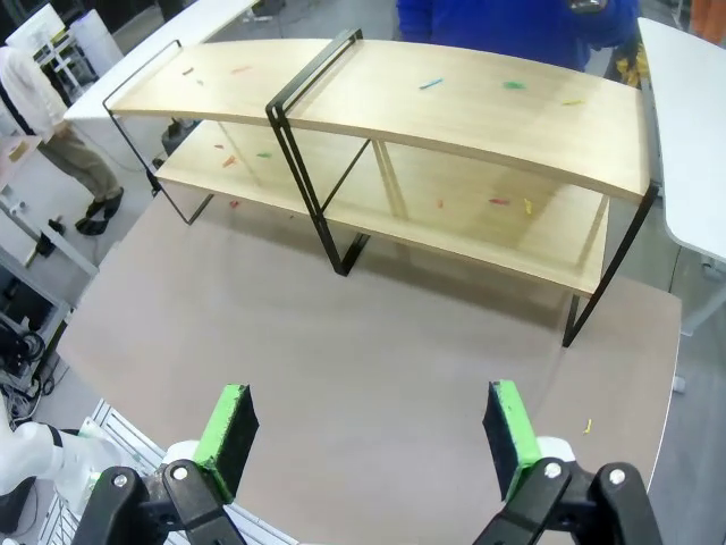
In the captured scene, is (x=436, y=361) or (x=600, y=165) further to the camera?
(x=436, y=361)

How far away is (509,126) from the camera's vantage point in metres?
0.37

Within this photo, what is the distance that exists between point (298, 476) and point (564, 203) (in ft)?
1.82

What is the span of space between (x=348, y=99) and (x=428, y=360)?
15.54 inches

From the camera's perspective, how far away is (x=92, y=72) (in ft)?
11.25

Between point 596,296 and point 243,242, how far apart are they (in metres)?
0.65

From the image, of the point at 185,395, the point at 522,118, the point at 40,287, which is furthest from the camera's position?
the point at 40,287

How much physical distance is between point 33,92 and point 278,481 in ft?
6.68

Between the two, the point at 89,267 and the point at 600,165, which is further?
the point at 89,267

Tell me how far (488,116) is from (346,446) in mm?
483

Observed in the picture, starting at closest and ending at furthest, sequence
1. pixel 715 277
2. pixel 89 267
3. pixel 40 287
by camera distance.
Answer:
pixel 715 277
pixel 40 287
pixel 89 267

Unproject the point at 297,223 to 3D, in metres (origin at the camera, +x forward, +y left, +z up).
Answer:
(0.813, 0.132, 0.115)

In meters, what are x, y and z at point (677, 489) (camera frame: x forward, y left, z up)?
(0.998, -1.104, -0.735)

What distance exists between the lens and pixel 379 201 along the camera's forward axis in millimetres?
587

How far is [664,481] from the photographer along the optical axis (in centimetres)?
103.0

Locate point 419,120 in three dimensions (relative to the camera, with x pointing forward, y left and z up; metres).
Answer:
(0.395, -0.057, 0.162)

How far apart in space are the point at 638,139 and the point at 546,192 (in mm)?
204

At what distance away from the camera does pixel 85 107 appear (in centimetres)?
140.9

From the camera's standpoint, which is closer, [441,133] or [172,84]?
[441,133]

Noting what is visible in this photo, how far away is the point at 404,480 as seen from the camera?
537mm

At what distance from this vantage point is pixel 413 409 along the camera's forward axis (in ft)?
1.93

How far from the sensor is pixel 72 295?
2.04 metres

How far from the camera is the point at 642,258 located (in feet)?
4.73
